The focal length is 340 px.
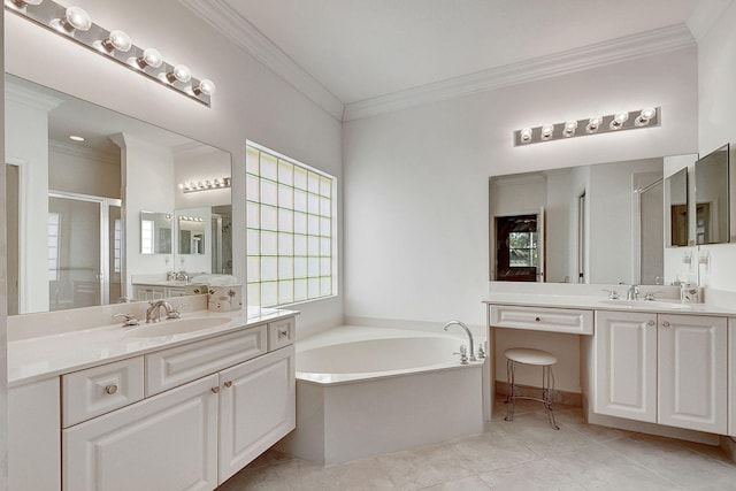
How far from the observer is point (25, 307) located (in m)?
1.31

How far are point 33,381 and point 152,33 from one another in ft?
5.64

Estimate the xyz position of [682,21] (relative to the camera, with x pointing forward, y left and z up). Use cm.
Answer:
(230, -211, 151)

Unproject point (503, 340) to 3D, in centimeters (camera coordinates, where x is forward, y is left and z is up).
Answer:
(296, -117, -82)

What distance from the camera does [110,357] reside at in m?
1.11

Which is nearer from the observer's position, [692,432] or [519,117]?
[692,432]

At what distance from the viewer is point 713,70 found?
2.20 meters

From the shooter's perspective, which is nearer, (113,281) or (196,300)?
(113,281)

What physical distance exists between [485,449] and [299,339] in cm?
162

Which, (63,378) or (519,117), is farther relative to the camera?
(519,117)

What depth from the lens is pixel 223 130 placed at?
7.22 ft

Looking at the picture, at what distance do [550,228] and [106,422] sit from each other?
295cm

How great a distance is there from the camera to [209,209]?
6.94 feet

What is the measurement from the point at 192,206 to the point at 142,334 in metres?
0.78

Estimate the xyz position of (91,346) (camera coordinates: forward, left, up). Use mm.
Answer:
(1228, 990, -362)

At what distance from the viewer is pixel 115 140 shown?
5.34 ft

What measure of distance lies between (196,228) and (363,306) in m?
1.93

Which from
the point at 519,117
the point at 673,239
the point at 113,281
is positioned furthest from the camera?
the point at 519,117

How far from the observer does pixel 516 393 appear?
9.62ft

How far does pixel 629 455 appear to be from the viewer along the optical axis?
6.72 feet

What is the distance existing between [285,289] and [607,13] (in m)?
3.04

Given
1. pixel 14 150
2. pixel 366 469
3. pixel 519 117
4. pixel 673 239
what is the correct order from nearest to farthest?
pixel 14 150 < pixel 366 469 < pixel 673 239 < pixel 519 117

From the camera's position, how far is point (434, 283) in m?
3.19
